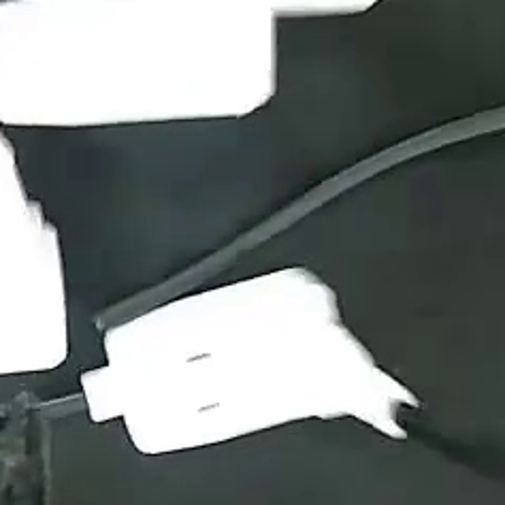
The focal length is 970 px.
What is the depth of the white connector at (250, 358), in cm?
21.6
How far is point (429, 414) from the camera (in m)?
0.239
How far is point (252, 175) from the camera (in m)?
0.214
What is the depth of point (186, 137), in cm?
20.9
